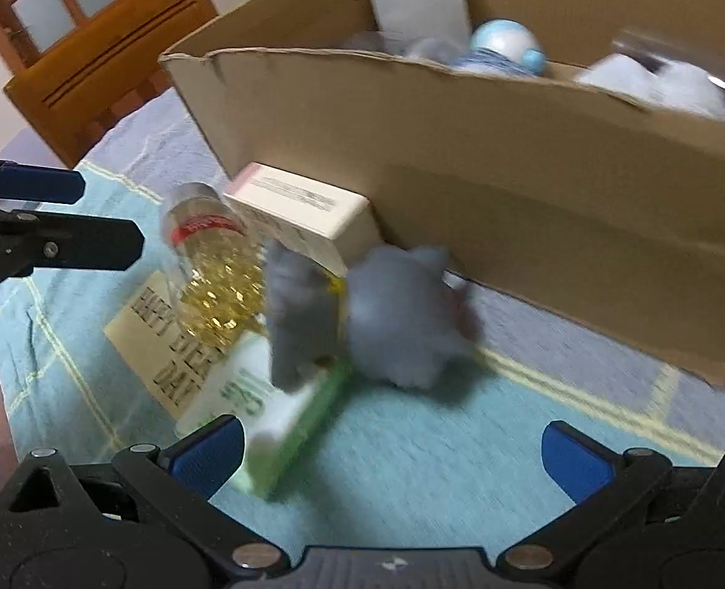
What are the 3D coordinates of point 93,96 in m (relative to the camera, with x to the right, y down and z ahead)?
(-0.449, -0.330, 0.618)

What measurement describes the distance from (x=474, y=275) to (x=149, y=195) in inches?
10.60

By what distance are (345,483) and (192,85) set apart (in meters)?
0.198

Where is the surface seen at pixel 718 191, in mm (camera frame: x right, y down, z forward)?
(81, -25, 81)

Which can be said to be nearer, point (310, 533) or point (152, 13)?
point (310, 533)

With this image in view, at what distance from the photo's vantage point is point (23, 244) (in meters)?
0.113

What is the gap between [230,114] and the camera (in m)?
0.204

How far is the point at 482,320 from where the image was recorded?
0.183 m

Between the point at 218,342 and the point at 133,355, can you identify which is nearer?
the point at 218,342

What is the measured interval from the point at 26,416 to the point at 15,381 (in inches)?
1.56

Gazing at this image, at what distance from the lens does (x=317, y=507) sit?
0.156 meters

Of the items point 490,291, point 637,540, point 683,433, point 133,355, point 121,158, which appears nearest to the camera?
point 637,540

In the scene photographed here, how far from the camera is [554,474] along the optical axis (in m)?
0.115

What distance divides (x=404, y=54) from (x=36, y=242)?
8.80 inches

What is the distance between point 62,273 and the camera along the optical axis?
31.0cm

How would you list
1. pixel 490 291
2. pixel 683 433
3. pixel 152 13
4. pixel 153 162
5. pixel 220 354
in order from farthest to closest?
pixel 152 13 > pixel 153 162 > pixel 220 354 > pixel 490 291 > pixel 683 433

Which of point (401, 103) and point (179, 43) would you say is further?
point (179, 43)

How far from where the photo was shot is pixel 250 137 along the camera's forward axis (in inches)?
8.26

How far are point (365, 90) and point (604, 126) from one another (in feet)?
0.241

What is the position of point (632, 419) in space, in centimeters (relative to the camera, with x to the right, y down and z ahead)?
(9.6, 4.4, 13.9)

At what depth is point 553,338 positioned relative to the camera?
168mm

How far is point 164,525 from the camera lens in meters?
0.064

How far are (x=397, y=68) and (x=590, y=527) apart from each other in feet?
0.389
